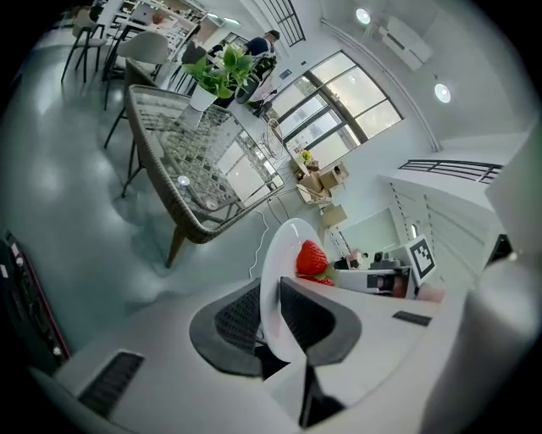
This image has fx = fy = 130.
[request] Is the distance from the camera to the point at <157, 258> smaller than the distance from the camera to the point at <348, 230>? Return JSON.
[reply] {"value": true}
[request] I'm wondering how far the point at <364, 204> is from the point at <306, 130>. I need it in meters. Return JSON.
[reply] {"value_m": 3.49}
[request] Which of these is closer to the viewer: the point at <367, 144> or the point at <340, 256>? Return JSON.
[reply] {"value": "point at <367, 144>"}
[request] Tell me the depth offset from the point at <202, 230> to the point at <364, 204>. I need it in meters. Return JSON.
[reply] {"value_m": 3.81}
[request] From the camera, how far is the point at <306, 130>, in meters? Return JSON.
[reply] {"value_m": 4.17}
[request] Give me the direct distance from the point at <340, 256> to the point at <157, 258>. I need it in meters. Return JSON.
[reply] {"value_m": 5.26}
